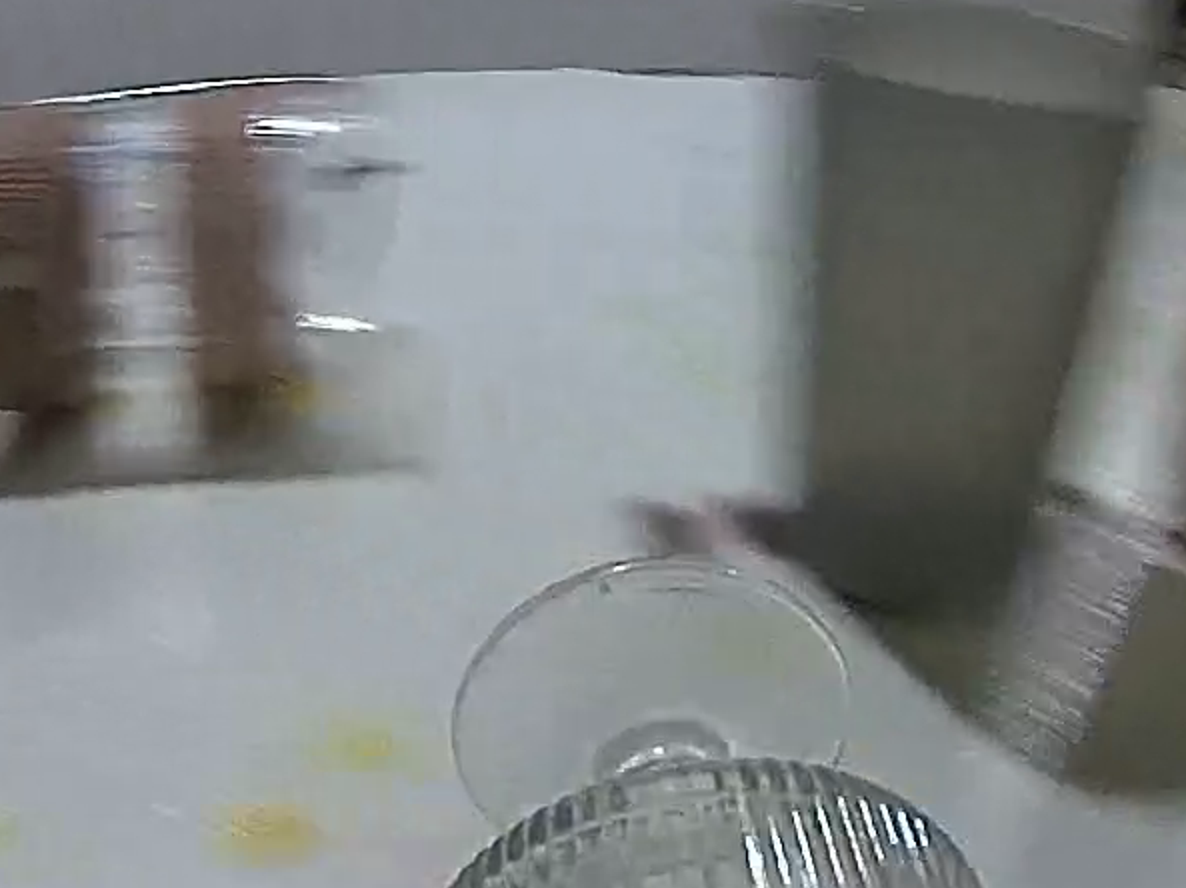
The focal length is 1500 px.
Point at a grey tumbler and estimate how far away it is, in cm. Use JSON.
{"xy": [971, 143], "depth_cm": 24.1}
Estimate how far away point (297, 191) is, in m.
0.321
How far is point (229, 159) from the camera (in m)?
0.310
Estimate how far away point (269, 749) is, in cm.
26.1
